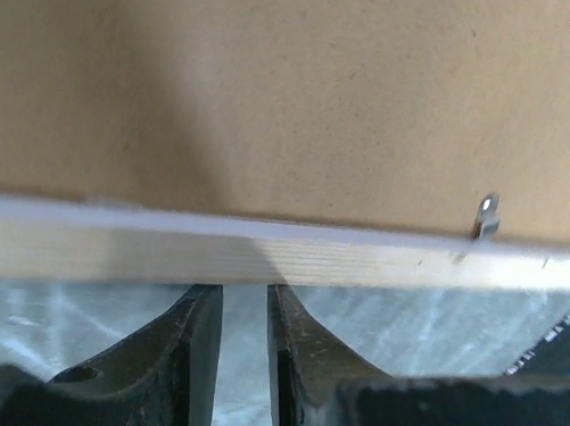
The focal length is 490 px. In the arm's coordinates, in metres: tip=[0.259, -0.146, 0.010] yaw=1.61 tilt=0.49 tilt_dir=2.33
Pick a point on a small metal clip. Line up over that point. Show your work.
Small metal clip: pixel (486, 218)
Going straight down, the gripper lands at: (241, 279)
Offset right in the picture ≈ 0.095 m
Offset up in the picture ≈ 0.001 m
Picture right, in the arm's axes = (cos(yaw), sin(yaw)) = (cos(1.61), sin(1.61)) = (-0.039, 0.999)
Picture up, in the arm's axes = (-sin(yaw), cos(yaw)) = (-0.999, -0.039)
Move = offset right × picture right + offset up × picture up = 0.095 × (-0.039, 0.999) + 0.001 × (-0.999, -0.039) = (-0.005, 0.095) m
Target = tip + move = (0.259, -0.146) + (-0.005, 0.095) = (0.254, -0.051) m
Length of the move = √((-0.005)² + 0.095²) = 0.095 m
Lined up already (within 0.02 m)? 0.095 ≥ 0.02, so no
